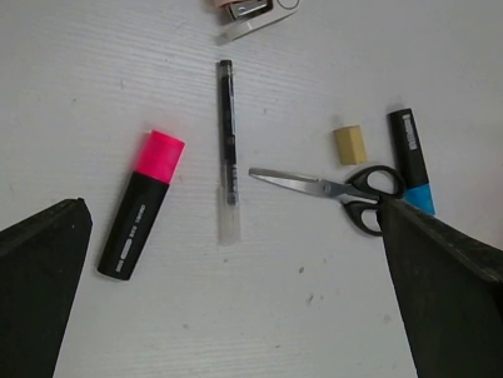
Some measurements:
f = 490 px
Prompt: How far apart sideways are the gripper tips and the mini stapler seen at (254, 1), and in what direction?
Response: 7 mm right.

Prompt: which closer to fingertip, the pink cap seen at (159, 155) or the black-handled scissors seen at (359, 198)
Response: The pink cap.

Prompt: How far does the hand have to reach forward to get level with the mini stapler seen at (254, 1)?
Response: About 244 mm.

